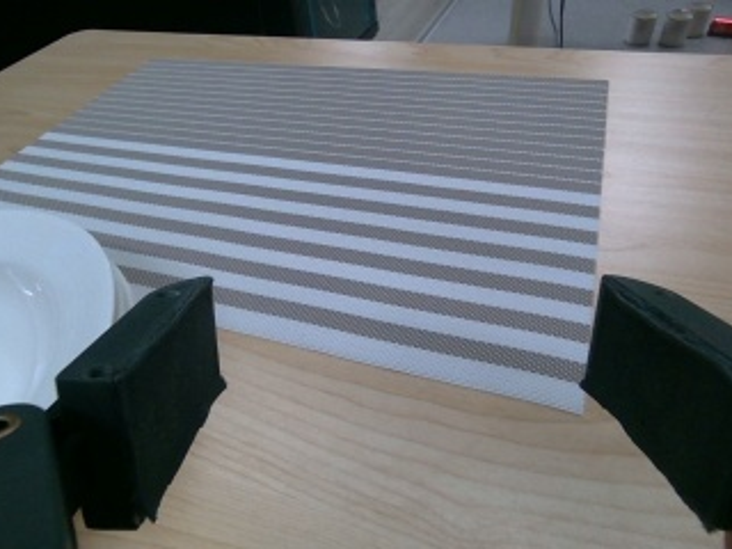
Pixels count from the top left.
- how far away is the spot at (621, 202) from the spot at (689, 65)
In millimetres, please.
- 193 mm
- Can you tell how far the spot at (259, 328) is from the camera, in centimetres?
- 25.6 cm
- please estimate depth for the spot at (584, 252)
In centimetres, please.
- 26.7 cm
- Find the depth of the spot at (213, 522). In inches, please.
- 7.6 in
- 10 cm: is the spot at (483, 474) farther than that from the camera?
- yep
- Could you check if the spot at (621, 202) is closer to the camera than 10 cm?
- nope
